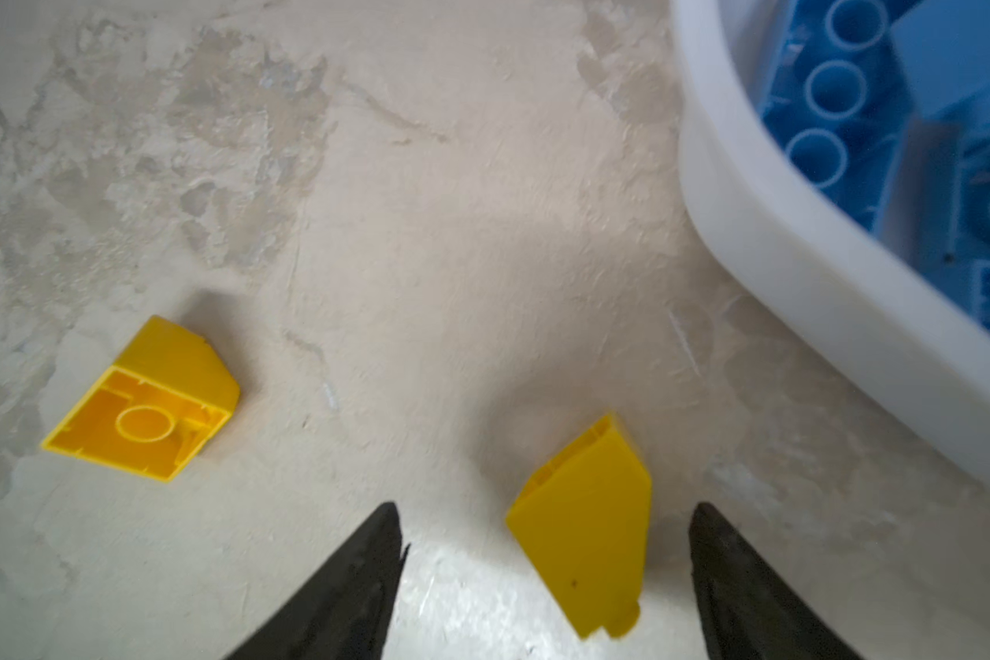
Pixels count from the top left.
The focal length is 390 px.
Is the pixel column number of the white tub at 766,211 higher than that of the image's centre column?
yes
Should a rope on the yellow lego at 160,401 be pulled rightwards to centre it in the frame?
yes
